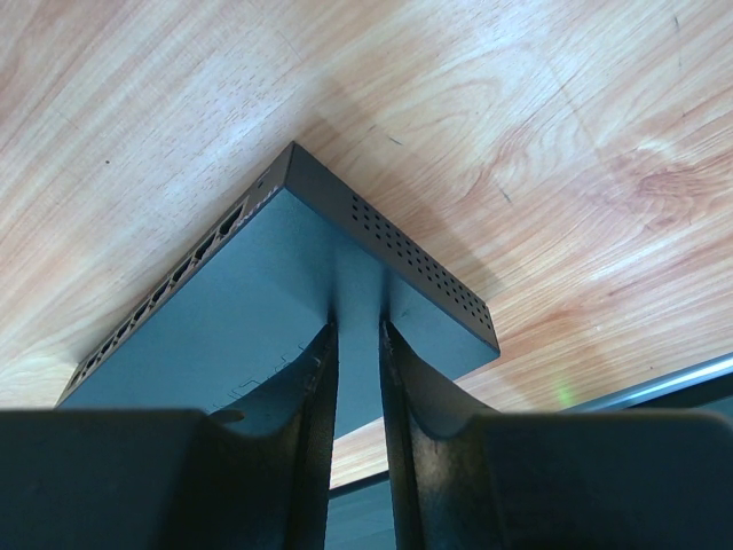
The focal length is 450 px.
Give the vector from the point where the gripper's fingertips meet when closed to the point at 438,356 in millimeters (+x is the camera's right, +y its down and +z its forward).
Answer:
(28, 9, 7)

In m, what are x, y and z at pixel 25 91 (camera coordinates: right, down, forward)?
(-0.090, -0.049, 0.117)

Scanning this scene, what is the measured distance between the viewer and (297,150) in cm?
12.5

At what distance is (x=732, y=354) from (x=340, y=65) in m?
0.211

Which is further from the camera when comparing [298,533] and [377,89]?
[377,89]

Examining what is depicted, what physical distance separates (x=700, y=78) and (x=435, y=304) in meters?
0.093

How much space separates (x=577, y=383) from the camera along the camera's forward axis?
213 mm

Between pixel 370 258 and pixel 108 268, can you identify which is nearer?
pixel 370 258

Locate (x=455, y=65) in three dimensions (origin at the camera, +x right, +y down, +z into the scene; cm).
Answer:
(2.4, -5.3, 11.4)

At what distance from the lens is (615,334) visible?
0.187 metres

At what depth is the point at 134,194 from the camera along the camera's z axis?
0.456 feet

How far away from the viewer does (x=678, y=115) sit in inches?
4.82

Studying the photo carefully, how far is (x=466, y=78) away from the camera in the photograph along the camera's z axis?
0.116 meters

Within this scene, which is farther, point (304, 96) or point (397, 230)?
point (397, 230)

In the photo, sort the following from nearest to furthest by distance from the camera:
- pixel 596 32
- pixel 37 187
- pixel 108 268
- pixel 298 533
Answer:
pixel 298 533, pixel 596 32, pixel 37 187, pixel 108 268

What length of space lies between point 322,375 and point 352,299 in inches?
1.56

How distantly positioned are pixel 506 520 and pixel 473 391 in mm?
196

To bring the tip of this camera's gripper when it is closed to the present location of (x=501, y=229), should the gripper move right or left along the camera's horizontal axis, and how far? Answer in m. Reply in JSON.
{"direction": "right", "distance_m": 0.048}

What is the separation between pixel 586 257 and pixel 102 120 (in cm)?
16.2

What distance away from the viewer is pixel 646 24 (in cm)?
10.7

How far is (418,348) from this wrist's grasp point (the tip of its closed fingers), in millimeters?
22

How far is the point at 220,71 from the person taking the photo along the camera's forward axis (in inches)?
4.51

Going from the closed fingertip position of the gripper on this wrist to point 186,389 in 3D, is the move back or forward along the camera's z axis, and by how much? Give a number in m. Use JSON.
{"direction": "forward", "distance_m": 0.020}

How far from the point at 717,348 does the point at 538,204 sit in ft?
0.412

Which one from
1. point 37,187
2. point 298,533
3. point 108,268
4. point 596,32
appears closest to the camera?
point 298,533

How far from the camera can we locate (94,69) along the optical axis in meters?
0.114

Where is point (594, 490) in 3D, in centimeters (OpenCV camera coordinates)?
(1.6, 1.5, 3.1)
